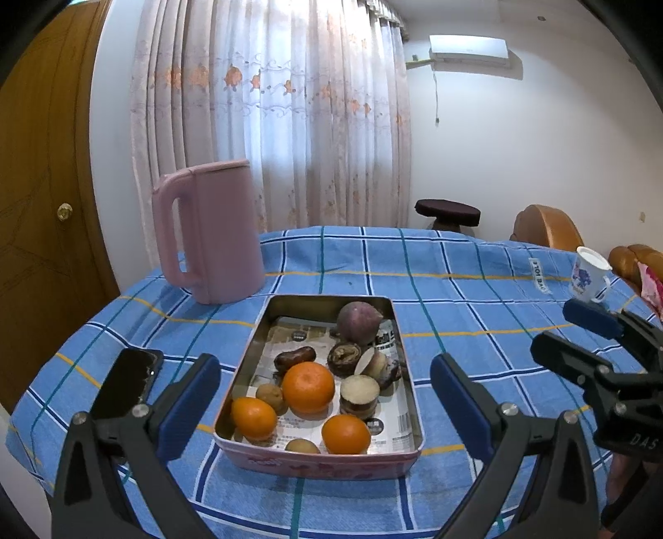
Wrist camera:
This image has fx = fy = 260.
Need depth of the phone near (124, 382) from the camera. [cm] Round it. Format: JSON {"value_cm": 21}
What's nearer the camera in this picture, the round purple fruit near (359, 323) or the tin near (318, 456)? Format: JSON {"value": "tin"}
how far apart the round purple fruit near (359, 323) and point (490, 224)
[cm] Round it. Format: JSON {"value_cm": 258}
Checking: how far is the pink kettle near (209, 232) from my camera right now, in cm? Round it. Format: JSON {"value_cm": 33}
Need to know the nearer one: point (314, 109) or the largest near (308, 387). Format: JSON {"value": "largest near (308, 387)"}
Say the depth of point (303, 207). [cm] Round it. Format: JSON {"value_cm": 137}
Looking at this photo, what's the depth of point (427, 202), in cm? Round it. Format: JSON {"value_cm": 209}
